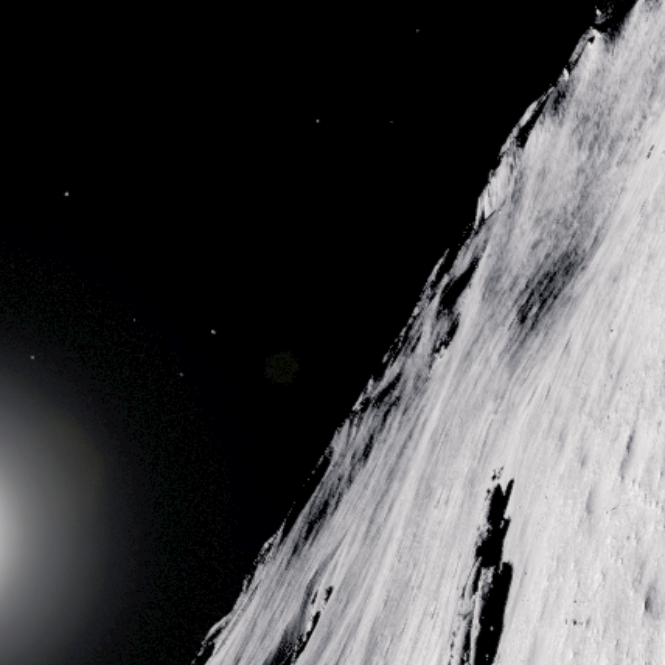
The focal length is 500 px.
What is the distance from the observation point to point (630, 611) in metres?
4.15

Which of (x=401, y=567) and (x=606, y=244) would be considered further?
(x=401, y=567)

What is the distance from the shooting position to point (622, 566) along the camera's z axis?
15.4ft

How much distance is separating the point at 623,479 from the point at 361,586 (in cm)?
6697

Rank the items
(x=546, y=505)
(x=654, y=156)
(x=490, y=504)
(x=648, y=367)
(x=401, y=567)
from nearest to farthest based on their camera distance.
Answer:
(x=648, y=367) → (x=546, y=505) → (x=490, y=504) → (x=654, y=156) → (x=401, y=567)

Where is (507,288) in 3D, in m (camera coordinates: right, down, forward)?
(26.88, -6.70, 72.32)

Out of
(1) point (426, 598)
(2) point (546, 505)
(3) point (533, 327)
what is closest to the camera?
(2) point (546, 505)

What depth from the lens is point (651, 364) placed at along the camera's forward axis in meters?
6.39

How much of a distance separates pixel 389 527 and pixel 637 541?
67660mm

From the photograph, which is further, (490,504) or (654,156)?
(654,156)

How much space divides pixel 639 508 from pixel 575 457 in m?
3.76

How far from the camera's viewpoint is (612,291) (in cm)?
1259

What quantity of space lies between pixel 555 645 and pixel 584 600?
0.76 meters

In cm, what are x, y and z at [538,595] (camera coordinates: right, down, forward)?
(307, 386, 708)

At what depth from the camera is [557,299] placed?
30942mm

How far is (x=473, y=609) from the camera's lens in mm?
10966

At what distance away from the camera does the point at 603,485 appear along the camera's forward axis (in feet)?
20.5

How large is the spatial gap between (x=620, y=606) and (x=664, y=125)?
3184cm

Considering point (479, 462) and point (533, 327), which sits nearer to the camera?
point (479, 462)

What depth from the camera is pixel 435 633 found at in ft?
73.7

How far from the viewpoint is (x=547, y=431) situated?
40.3 ft

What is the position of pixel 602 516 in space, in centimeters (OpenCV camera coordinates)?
(335, 226, 582)

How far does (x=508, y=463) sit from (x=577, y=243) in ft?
100
